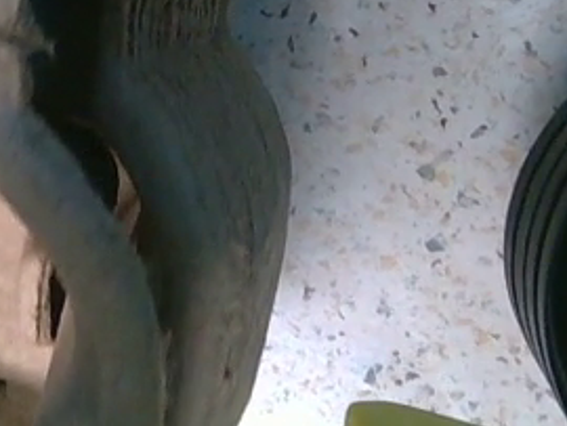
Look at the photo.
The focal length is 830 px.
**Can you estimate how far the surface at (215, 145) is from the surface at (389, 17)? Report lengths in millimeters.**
95 millimetres

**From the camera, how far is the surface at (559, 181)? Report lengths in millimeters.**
147 millimetres

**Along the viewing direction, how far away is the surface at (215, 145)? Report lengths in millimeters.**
102 millimetres

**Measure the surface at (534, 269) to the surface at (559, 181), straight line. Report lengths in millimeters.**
15 millimetres

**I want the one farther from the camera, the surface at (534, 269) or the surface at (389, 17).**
The surface at (389, 17)

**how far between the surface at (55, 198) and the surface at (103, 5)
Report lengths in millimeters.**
26 millimetres

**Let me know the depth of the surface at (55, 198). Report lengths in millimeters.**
76 millimetres

